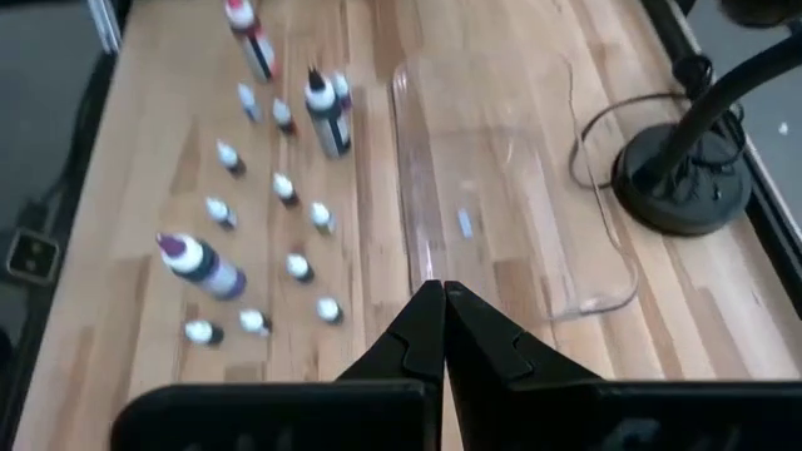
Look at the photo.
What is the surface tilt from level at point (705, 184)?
3 deg
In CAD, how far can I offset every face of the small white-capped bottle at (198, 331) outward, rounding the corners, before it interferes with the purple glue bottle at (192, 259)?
0.9 in
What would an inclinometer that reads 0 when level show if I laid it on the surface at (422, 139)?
0 deg
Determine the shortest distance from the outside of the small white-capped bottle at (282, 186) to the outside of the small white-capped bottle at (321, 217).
1.4 in
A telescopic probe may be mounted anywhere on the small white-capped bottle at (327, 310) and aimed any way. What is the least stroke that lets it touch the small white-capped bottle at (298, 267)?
1.2 in
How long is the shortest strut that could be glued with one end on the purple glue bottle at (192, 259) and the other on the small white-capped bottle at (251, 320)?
1.1 in
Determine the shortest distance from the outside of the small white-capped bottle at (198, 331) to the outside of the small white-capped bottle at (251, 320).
1.1 in
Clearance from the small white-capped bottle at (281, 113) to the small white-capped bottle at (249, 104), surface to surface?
0.4 in
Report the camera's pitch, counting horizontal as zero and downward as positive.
66 deg
